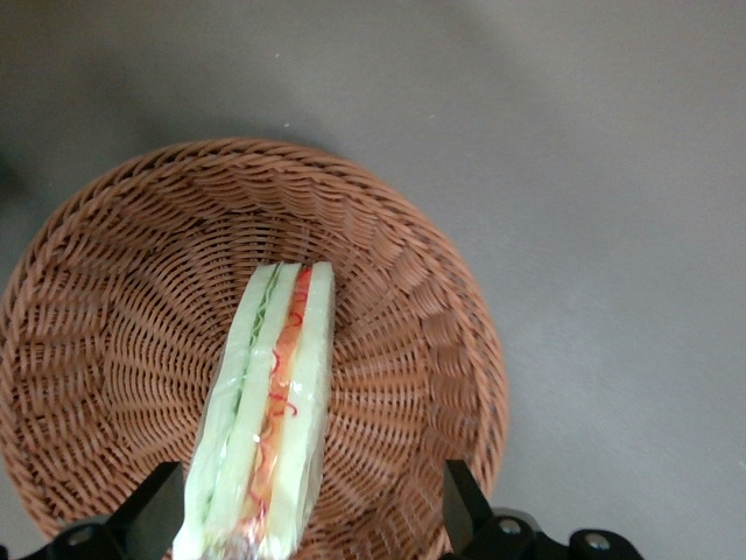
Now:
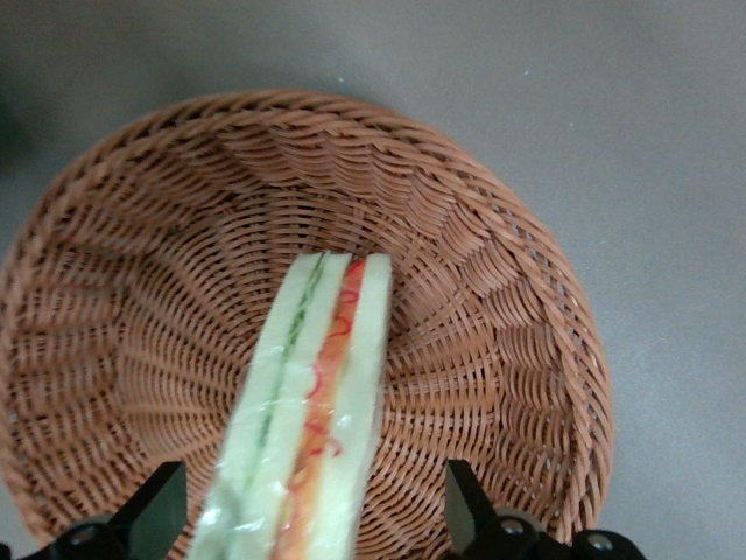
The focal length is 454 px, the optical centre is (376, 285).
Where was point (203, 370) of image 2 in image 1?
[181, 368]
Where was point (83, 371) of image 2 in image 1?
[74, 377]
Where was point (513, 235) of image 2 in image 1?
[420, 241]
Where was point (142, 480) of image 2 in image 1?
[130, 472]
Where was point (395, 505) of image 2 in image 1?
[349, 472]
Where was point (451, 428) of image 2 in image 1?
[390, 402]
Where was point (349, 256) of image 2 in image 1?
[299, 265]
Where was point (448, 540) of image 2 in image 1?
[393, 498]
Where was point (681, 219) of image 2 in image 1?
[557, 225]
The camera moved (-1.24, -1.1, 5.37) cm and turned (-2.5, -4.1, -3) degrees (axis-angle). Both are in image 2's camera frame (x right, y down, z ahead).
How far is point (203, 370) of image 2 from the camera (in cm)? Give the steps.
Same point in image 1: (181, 368)
Lens distortion: small
Without the rotation = (181, 368) rotated by (2.5, 4.1, 3) degrees = (216, 337)
Disparity in y = 337 - 370 = -33 px
Pixels from centre = 337 - 285 = 52 px
Depth = (focal length · move down - pixels from centre · move ahead) / disparity = (454 · (-1.1) - 52 · 5.37) / (-33) = (-499.4 - 279.24) / (-33) = -778.64 / (-33) = 23.6 cm
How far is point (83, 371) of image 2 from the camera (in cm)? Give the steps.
Same point in image 1: (74, 377)
Lens distortion: small
Without the rotation = (74, 377) rotated by (2.5, 4.1, 3) degrees = (117, 339)
Disparity in x = 117 - 83 = 34 px
Pixels from centre = 117 - 376 = -259 px
Depth = (focal length · move right - pixels from centre · move ahead) / disparity = (454 · (-1.24) - (-259) · 5.37) / 34 = (-562.96 - (-1390.83)) / 34 = 827.87 / 34 = 24.3 cm
